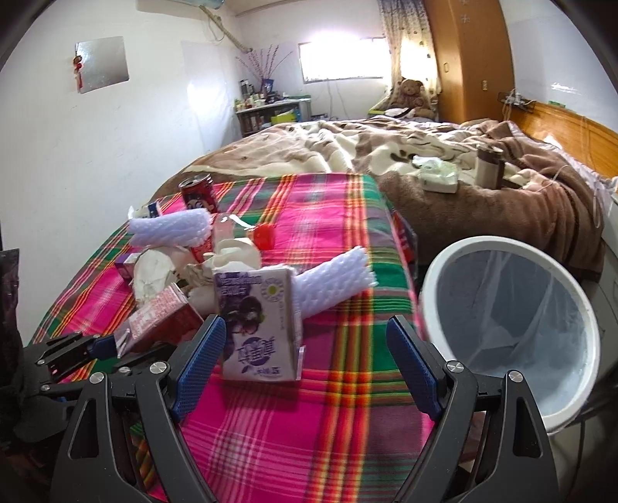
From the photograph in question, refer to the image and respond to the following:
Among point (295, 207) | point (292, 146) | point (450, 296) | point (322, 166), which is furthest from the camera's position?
point (292, 146)

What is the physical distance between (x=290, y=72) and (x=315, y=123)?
140.0cm

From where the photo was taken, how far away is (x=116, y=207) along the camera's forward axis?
3.440 ft

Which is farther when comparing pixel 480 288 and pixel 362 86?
pixel 362 86

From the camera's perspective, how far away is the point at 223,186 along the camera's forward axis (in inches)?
19.19

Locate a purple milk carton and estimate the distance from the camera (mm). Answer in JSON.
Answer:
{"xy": [259, 321], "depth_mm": 137}

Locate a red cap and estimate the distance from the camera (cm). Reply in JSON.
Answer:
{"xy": [265, 236], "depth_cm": 24.9}

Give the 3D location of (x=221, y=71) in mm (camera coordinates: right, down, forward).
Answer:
(-807, -1836, 1725)

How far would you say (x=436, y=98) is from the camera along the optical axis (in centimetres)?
177.4

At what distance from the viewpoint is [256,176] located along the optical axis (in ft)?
2.205

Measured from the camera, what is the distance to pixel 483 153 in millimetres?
471

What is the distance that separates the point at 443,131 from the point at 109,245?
1663 millimetres

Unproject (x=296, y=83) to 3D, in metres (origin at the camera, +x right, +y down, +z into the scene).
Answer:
(-0.073, -1.937, 2.150)

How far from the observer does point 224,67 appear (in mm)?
1739

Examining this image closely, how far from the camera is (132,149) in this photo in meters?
1.079

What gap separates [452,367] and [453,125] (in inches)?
72.12

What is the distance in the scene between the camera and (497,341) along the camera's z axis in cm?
26.6

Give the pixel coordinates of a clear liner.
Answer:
[510,329]

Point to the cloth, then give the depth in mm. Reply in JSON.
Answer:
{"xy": [309, 433], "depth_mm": 118}

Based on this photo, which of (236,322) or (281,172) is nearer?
(236,322)

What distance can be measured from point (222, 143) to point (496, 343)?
2.352 meters
